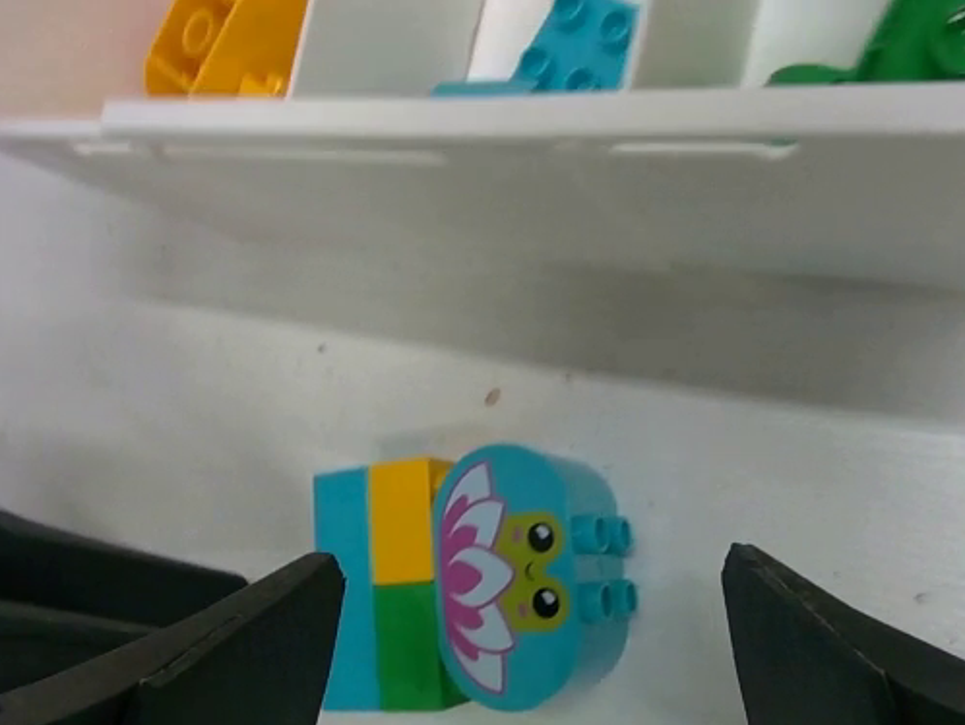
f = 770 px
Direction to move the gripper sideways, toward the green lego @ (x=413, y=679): left.
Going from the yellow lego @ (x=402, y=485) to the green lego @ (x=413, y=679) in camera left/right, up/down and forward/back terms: 0.4 centimetres right, 4.8 centimetres down and 0.7 centimetres back.
